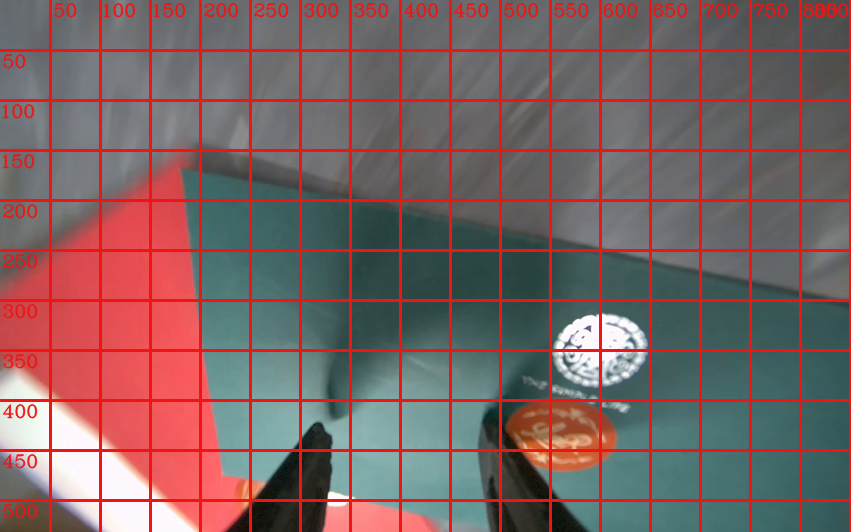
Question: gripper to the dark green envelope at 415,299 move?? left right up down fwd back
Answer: right 0.0 inches; up 1.7 inches; forward 0.3 inches

